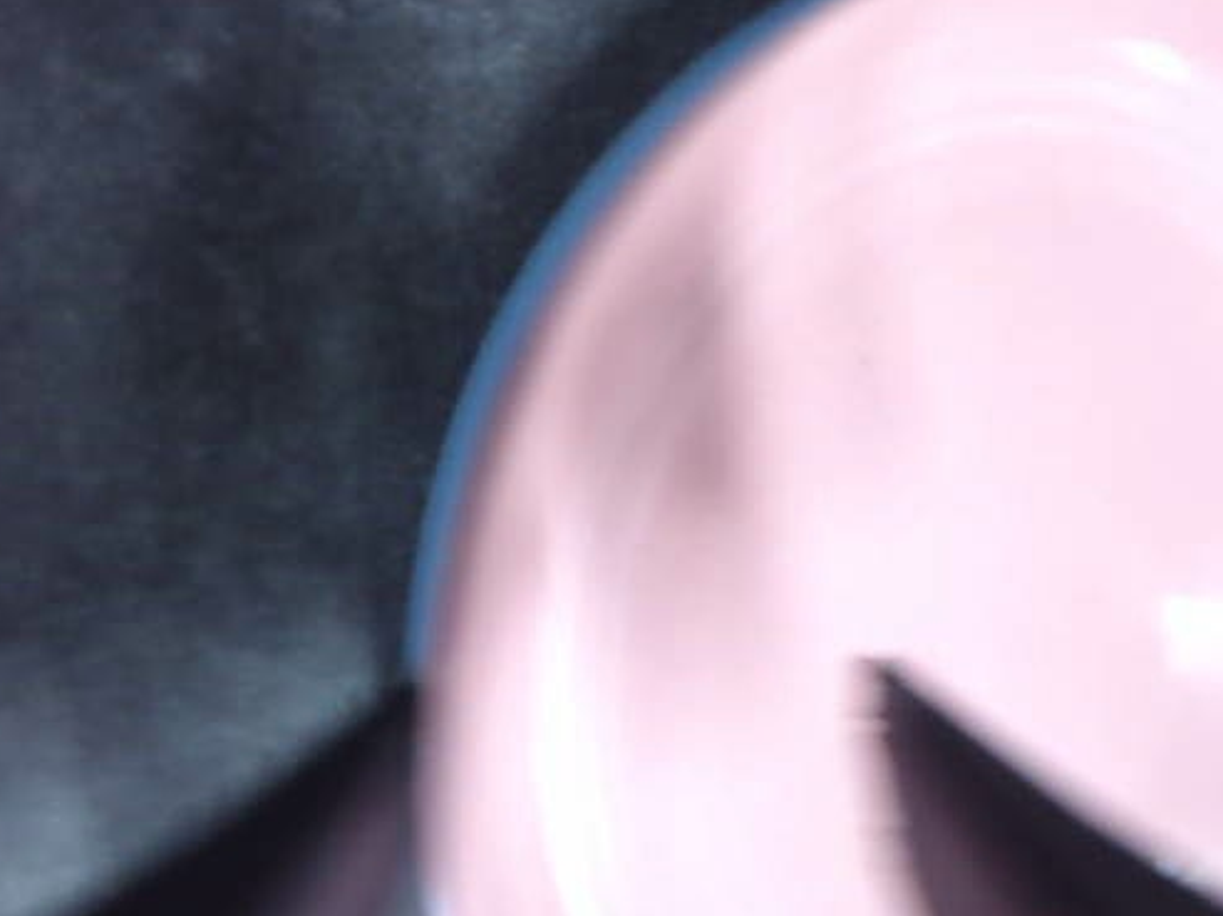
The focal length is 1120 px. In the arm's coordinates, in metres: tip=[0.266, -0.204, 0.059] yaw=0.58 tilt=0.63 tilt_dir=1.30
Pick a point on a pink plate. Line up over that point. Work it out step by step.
Pink plate: at (983, 400)
Going straight down, the gripper lands at: (565, 662)
Gap right in the picture ≈ 0.075 m
Gap up in the picture ≈ 0.037 m
Picture right, in the arm's axes = (cos(yaw), sin(yaw)) = (cos(0.58), sin(0.58)) = (0.836, 0.548)
Picture up, in the arm's axes = (-sin(yaw), cos(yaw)) = (-0.548, 0.836)
Move = gap right × picture right + gap up × picture up = 0.075 × (0.836, 0.548) + 0.037 × (-0.548, 0.836) = (0.042, 0.072) m
Goal = tip + move = (0.266, -0.204) + (0.042, 0.072) = (0.308, -0.132) m
Length of the move = √(0.042² + 0.072²) = 0.083 m
Already lined up (within 0.02 m)? 0.083 ≥ 0.02, so no
